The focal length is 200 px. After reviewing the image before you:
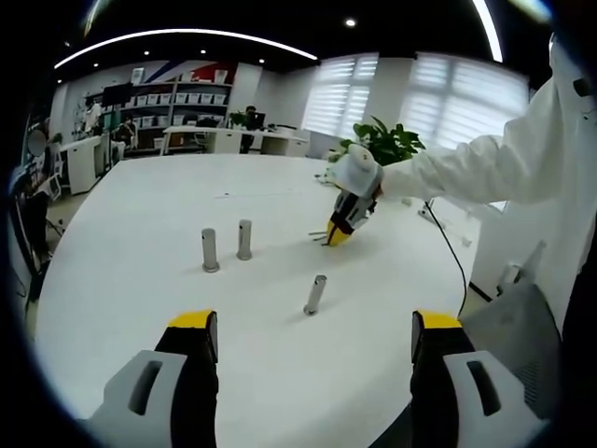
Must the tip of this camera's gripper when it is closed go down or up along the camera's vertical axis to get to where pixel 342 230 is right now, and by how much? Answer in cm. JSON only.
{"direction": "up", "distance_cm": 5.4}

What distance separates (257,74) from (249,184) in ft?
18.217

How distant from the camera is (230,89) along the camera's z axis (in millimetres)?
3883

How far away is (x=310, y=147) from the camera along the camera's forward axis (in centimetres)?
167.1

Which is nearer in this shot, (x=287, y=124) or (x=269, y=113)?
(x=287, y=124)

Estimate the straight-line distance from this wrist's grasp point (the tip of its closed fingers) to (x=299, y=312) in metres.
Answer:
0.142

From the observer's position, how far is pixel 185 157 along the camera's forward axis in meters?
0.783

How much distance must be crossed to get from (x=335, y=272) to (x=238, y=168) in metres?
0.636

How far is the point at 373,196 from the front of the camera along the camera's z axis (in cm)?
32.5

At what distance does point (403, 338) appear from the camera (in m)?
0.231

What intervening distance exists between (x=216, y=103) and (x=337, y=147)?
4147mm

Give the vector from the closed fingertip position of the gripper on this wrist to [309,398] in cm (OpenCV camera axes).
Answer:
(-0.5, 11.3, 2.9)

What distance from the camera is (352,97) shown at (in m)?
2.887

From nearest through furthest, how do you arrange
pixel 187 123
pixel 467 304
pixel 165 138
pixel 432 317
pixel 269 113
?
pixel 432 317, pixel 467 304, pixel 165 138, pixel 187 123, pixel 269 113

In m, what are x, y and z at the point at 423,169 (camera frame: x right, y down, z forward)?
(0.186, -0.096, 0.278)

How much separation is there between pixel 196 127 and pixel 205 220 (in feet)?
11.002

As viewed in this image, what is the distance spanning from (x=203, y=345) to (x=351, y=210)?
1.103ft

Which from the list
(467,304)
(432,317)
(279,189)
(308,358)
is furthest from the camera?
(467,304)

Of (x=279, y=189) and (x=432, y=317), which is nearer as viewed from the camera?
(x=432, y=317)

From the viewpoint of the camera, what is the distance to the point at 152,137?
3.301 metres

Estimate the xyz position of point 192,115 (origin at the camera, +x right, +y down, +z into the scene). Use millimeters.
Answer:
(-2959, -2812, 3699)

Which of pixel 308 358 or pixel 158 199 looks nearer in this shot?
pixel 308 358

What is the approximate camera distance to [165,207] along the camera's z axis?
37.4cm

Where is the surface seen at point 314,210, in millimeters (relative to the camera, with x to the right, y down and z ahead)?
(11, -48, 550)

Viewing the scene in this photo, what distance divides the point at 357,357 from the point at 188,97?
5549 millimetres

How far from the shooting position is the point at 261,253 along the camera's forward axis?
0.334 metres

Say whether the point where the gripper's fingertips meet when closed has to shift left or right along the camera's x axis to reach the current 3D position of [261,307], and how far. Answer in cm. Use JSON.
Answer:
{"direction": "left", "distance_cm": 6.8}
